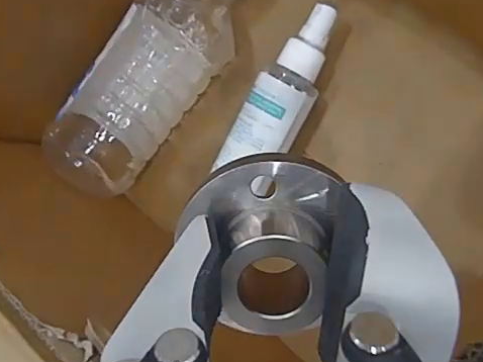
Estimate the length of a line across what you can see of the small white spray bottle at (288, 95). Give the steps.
Actual span ≈ 3.8 cm
Endpoints: (255, 78), (311, 107)
Span in pixels = sqrt((311 - 255)^2 + (107 - 78)^2) = 63 px
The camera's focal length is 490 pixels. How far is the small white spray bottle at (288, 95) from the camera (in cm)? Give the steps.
Distance = focal length * actual span / span in pixels = 490 * 3.8 / 63 = 29.6 cm
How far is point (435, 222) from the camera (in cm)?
29.7
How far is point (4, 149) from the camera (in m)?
0.311
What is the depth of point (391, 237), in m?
0.099
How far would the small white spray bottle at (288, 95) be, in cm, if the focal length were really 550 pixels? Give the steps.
Distance = focal length * actual span / span in pixels = 550 * 3.8 / 63 = 33.2 cm
